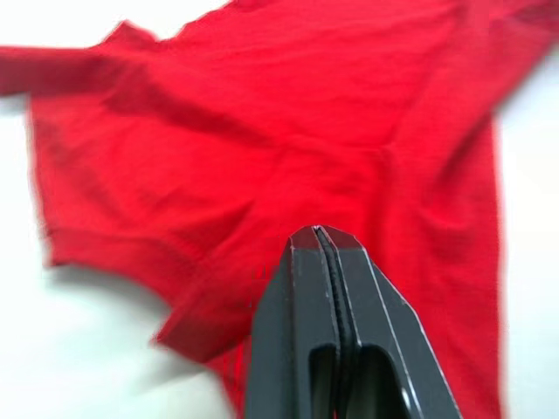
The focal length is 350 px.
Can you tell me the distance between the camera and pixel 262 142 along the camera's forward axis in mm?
169

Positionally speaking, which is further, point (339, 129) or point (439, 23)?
point (439, 23)

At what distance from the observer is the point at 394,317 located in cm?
6.1

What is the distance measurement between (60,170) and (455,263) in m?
0.183

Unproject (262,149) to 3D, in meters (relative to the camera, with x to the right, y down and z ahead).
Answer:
(-0.008, -0.028, 0.167)

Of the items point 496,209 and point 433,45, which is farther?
point 433,45

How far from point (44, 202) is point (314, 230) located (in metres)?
0.140

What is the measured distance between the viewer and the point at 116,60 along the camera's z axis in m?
0.200

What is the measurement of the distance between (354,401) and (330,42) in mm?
228

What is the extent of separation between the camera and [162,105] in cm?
18.9

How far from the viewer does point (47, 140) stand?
18.5cm

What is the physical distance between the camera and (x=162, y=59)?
20.7 cm

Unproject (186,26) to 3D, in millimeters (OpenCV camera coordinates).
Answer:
(-66, -129, 243)

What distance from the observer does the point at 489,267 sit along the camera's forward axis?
0.125 metres

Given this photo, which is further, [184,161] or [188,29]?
[188,29]

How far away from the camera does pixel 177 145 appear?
0.174m

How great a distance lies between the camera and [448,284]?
119 mm

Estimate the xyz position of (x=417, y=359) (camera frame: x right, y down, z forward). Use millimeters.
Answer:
(23, 25, 55)

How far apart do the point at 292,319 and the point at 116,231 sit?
10.7 cm

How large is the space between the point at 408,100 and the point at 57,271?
0.199 metres

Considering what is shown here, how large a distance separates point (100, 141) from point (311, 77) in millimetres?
127
